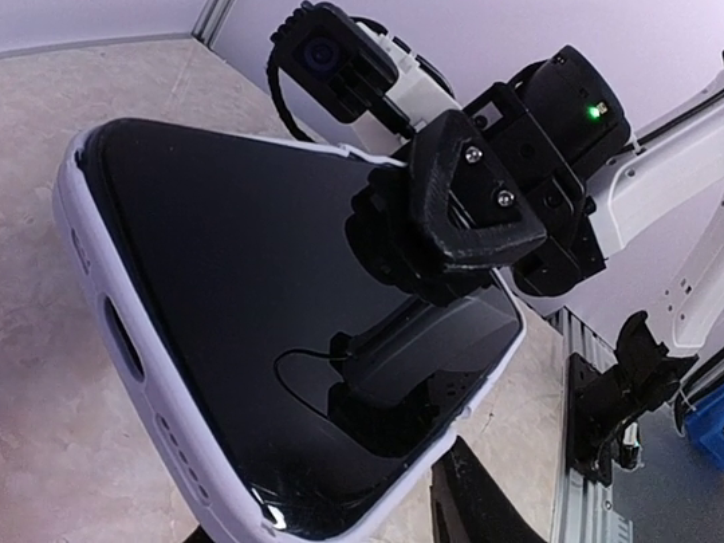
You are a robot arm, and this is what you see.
> The phone near (225, 282) is the target. How far do I shift sideways and vertically to align? Report lengths in centimetres. Number only. Positive means right and up.
-2.0, 5.0
